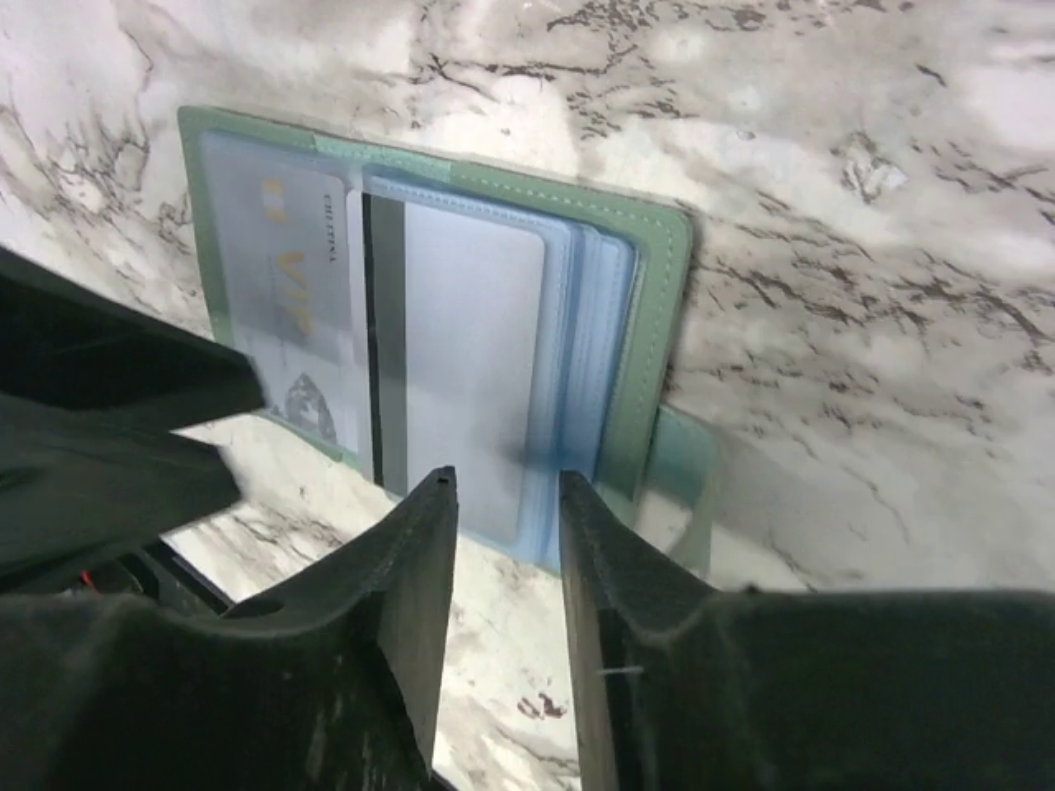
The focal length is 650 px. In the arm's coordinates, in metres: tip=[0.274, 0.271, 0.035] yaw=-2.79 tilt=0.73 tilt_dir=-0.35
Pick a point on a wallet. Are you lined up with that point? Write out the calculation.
Wallet: at (434, 312)
Where the gripper would land if lowered straight down: (540, 460)
Gap right in the image ≈ -0.028 m
Gap up in the image ≈ 0.034 m
Image right, in the arm's axes = (cos(yaw), sin(yaw)) = (cos(-2.79), sin(-2.79)) = (-0.939, -0.344)
Image up, in the arm's axes = (-sin(yaw), cos(yaw)) = (0.344, -0.939)
Move = gap right × image right + gap up × image up = -0.028 × (-0.939, -0.344) + 0.034 × (0.344, -0.939) = (0.038, -0.022) m
Target = tip + move = (0.274, 0.271) + (0.038, -0.022) = (0.312, 0.249) m
Length of the move = √(0.038² + (-0.022)²) = 0.044 m
Lined up (within 0.02 m)? 0.044 ≥ 0.02, so no
